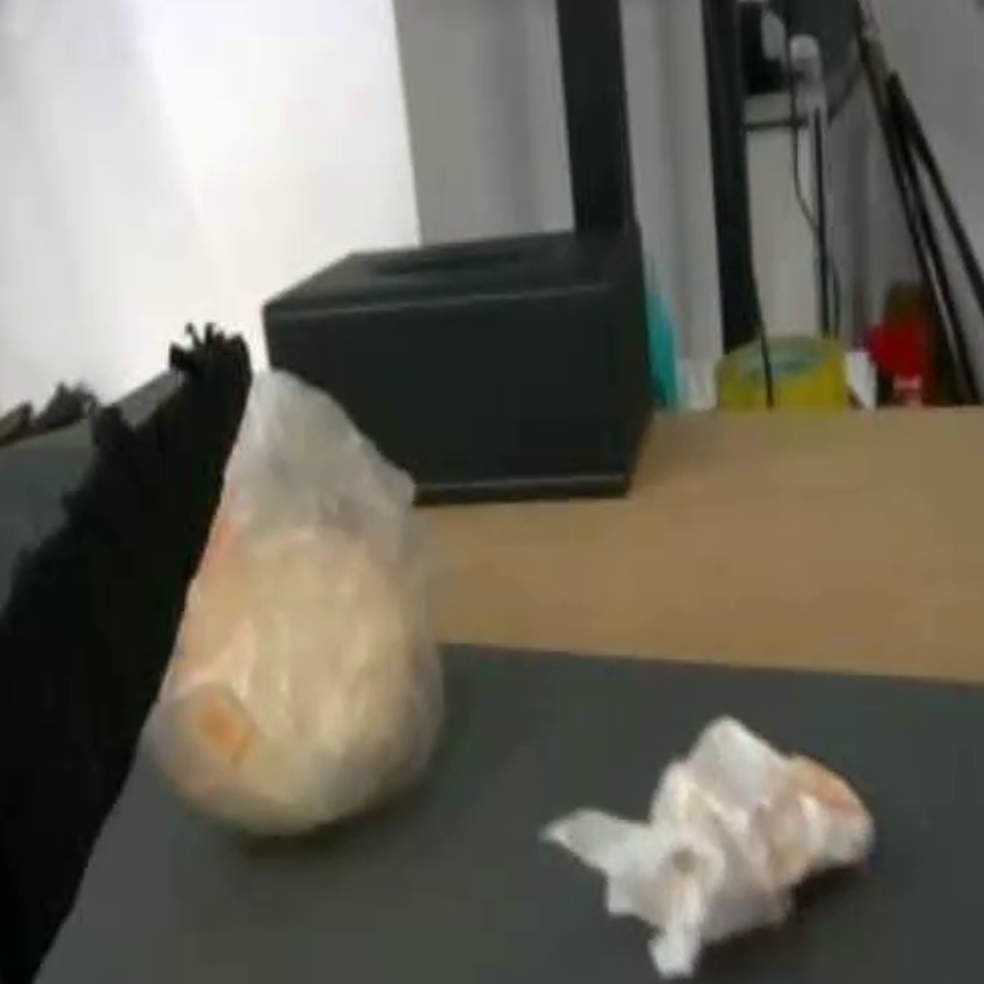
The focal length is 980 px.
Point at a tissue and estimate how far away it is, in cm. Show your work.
Pixel: (718, 836)
Endpoints: (606, 909), (828, 770)
Apparent span = √((828 - 606)² + (909 - 770)²) = 262 px
Actual span ≈ 7.3 cm
Distance from the camera = focal length × actual span / apparent span = 980 × 7.3 / 262 = 27.3 cm
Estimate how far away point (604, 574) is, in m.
0.452
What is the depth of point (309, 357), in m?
0.536
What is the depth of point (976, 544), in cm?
42.6
